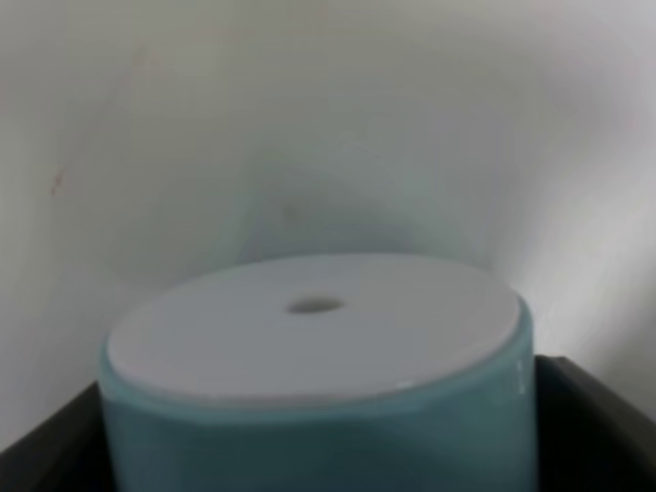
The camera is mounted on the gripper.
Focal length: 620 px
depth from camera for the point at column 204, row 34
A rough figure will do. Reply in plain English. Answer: The camera sees the point at column 204, row 34 at a depth of 13 cm.
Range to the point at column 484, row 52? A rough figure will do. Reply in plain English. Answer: The point at column 484, row 52 is at a depth of 13 cm.
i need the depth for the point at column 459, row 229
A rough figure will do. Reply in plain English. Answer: The point at column 459, row 229 is at a depth of 14 cm.
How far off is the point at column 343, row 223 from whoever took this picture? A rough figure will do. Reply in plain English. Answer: The z-distance from the camera to the point at column 343, row 223 is 14 cm.
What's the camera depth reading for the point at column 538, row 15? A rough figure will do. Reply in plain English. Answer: The distance between the lens and the point at column 538, row 15 is 13 cm.
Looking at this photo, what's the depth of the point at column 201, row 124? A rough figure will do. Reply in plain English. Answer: Seen from the camera, the point at column 201, row 124 lies at a depth of 13 cm.
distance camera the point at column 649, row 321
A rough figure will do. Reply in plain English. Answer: The picture puts the point at column 649, row 321 at a depth of 14 cm.
